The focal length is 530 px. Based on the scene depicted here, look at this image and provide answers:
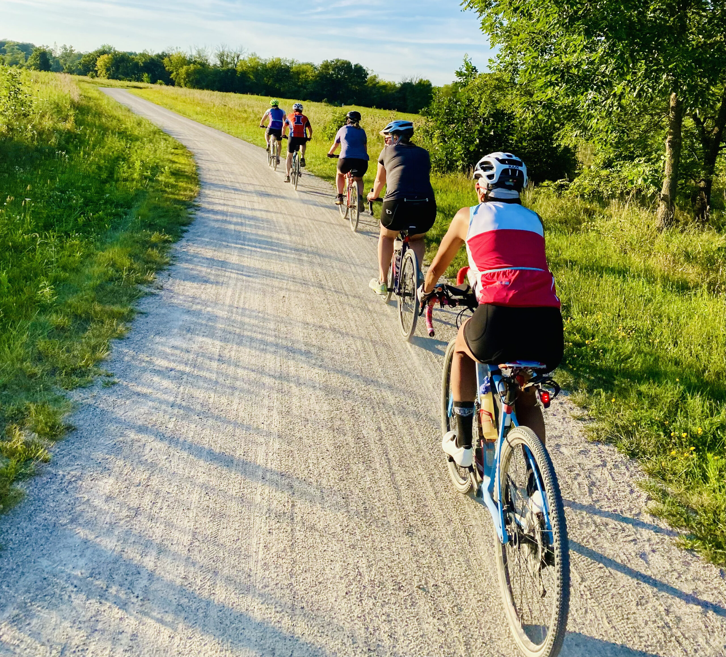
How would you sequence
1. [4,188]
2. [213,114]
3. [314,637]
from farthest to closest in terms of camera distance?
[213,114]
[4,188]
[314,637]

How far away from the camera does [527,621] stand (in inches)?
103

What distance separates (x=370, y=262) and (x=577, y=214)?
6.24 meters

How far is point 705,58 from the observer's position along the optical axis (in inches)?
364

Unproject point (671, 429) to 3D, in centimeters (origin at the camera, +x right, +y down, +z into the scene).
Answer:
(249, 82, 430)

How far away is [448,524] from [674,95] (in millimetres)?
11758

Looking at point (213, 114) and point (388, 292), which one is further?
point (213, 114)

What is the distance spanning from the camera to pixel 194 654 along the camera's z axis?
2.39m

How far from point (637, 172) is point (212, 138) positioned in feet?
57.1

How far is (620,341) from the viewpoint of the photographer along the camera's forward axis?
5789 mm

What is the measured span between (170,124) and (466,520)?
90.0 feet

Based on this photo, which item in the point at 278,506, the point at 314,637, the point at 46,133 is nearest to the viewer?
the point at 314,637

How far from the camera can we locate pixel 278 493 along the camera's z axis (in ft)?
11.4

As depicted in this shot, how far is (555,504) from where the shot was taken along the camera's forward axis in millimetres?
2289

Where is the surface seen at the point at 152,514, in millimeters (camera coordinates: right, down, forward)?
(-1260, 1112, 3188)

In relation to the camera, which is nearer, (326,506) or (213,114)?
(326,506)

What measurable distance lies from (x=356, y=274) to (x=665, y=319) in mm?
4142

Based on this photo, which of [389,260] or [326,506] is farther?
[389,260]

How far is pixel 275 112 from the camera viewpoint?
54.5 ft

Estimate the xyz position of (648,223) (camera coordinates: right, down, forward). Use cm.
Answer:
(574, -211, 1072)

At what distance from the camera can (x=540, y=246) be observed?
9.42ft

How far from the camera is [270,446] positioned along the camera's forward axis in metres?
3.96

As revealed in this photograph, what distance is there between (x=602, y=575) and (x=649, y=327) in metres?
3.94
